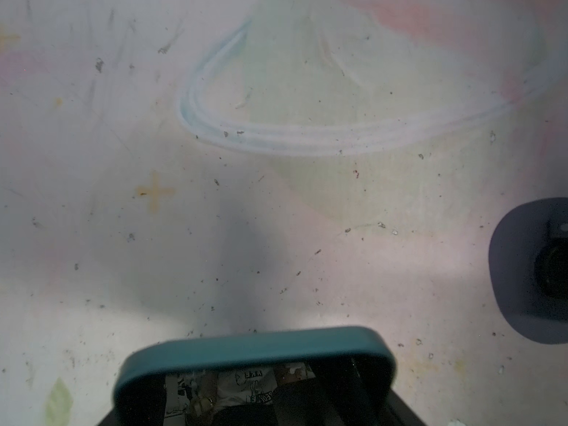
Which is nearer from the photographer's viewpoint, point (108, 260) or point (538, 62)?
point (108, 260)

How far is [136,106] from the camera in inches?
6.04

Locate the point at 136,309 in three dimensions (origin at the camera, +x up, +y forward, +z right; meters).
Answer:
(-0.056, 0.139, -0.091)

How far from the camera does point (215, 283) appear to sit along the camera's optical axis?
5.74 inches

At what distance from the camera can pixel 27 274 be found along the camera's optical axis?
0.134 m

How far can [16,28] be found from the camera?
151 millimetres

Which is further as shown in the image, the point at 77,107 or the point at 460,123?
the point at 460,123

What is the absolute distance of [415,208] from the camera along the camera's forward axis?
0.543 feet

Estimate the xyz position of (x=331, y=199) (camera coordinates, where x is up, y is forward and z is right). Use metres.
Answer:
(0.007, 0.160, 0.029)

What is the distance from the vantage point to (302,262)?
0.503 ft

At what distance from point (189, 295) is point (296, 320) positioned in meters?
0.068

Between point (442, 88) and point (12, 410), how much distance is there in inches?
12.97

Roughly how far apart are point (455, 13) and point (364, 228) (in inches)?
5.72

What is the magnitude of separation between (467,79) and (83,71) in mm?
248

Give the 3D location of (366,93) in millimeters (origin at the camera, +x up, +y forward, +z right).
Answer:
(71, 171, 52)

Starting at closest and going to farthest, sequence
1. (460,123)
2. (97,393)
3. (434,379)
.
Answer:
1. (97,393)
2. (434,379)
3. (460,123)

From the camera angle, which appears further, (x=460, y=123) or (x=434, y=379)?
(x=460, y=123)

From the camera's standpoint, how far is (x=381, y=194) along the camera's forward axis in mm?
164

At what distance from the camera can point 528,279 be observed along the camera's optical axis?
168 millimetres

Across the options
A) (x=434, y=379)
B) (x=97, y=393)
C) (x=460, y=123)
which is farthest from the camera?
(x=460, y=123)

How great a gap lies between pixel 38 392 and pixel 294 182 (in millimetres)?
199

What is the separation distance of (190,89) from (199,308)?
0.130 meters

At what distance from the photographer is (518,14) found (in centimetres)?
18.8
